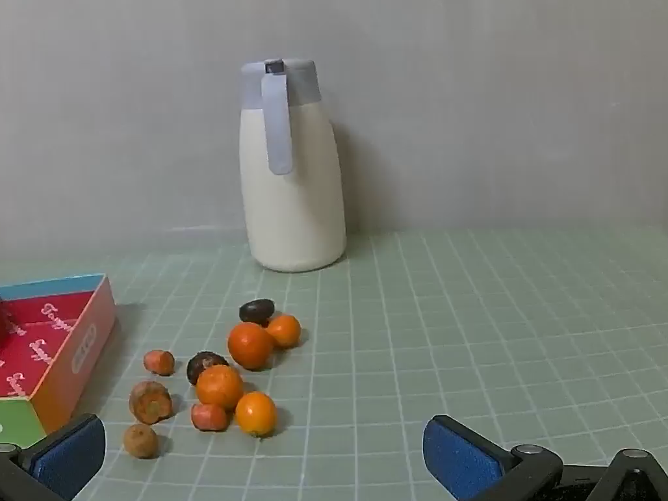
Is the gripper opening of 72 mm too narrow to fit around the white thermos jug?
(a) No
(b) Yes
-> b
Horizontally, relative to the white thermos jug, is the colourful box at (8, 376) left or right in the picture?
(a) right
(b) left
-> b
Looking from the white thermos jug in the image, is the colourful box at (8, 376) up or down?
(a) down
(b) up
-> a
